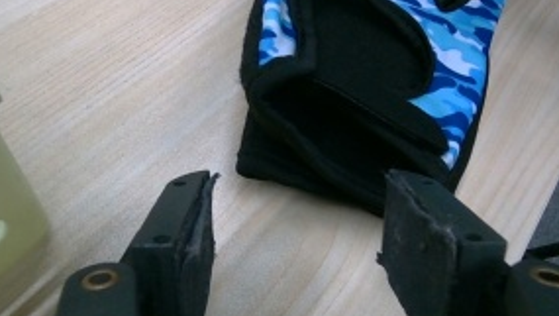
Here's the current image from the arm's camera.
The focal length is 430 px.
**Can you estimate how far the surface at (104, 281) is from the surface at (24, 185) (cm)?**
5 cm

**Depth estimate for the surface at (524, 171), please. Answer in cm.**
16 cm

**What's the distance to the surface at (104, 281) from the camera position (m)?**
0.06 m

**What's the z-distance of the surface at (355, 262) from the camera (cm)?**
13 cm

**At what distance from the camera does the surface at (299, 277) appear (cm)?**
12 cm

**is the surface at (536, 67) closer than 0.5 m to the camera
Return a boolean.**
True

